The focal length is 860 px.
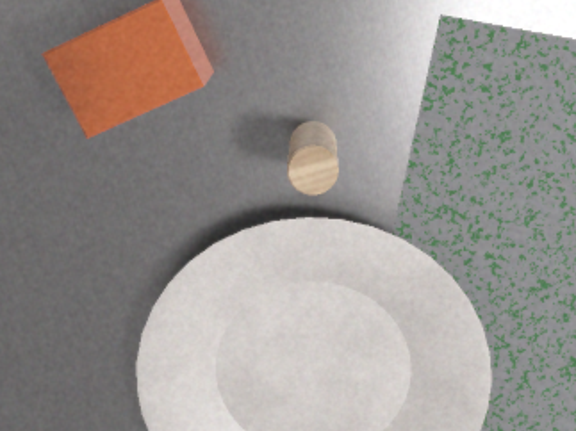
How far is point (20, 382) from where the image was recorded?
47.6cm

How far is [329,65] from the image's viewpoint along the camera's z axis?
1.357 feet

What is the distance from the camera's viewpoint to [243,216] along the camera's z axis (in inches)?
17.34

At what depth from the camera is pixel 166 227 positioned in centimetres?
44.4

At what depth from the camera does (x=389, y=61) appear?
16.22 inches

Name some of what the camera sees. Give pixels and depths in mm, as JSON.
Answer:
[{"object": "plate", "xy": [314, 374], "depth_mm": 464}, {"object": "cylinder", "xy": [312, 159], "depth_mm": 378}, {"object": "block", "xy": [129, 65], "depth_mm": 375}]

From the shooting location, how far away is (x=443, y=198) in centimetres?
43.4
